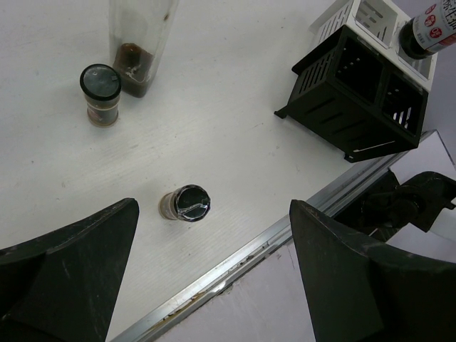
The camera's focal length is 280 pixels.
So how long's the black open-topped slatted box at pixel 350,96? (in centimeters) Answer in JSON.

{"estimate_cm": 23.0}

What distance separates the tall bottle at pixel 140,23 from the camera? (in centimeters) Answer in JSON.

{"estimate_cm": 25.2}

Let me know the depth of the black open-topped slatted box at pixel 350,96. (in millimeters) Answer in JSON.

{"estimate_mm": 385}

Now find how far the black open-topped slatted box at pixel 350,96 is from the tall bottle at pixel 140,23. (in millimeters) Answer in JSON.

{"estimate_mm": 287}

